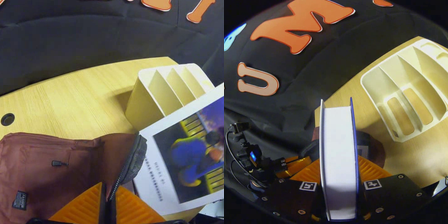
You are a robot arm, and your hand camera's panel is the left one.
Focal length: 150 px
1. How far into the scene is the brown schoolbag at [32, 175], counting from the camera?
Estimated at 29.0 centimetres.
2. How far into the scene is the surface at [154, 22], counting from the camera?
Estimated at 49.6 centimetres.
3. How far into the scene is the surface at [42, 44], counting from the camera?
Estimated at 38.5 centimetres.
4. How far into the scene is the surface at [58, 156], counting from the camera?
Estimated at 33.8 centimetres.
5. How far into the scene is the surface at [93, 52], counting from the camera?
Estimated at 56.0 centimetres.
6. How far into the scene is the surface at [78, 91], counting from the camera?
Estimated at 57.1 centimetres.
